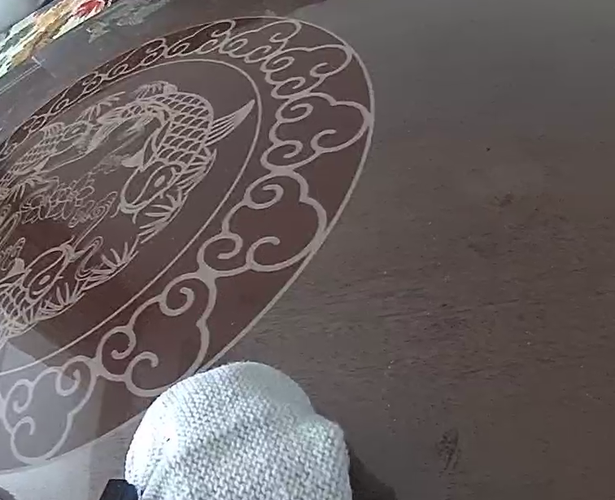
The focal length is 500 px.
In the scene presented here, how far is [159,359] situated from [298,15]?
24.0 cm

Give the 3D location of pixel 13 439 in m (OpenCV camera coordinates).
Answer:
(-0.125, 0.077, 0.176)

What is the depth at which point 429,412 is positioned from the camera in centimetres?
13.1

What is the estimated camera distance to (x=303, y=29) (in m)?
0.288

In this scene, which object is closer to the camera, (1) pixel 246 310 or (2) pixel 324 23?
(1) pixel 246 310

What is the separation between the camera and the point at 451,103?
8.06 inches

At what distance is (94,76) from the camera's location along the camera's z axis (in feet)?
1.238

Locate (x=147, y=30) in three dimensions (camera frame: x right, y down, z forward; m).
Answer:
(-0.128, -0.199, 0.395)

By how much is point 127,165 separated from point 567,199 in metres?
0.216

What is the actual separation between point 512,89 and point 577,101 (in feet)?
0.094

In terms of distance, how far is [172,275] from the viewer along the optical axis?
0.646 feet

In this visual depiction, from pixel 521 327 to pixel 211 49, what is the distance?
0.881 feet

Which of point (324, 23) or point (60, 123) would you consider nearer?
point (324, 23)

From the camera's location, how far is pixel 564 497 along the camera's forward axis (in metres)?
0.105

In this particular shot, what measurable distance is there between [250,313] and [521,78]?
0.157m

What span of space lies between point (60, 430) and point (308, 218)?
127 mm

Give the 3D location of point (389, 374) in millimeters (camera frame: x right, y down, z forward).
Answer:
(24, 35, 142)

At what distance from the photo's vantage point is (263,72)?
270mm

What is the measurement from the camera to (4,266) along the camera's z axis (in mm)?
256

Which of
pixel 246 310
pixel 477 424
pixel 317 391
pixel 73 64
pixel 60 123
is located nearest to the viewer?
pixel 477 424

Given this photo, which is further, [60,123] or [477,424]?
[60,123]

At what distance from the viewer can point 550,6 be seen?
233 millimetres

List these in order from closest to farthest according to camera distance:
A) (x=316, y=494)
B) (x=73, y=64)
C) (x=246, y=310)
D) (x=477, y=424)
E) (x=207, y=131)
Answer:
(x=316, y=494)
(x=477, y=424)
(x=246, y=310)
(x=207, y=131)
(x=73, y=64)
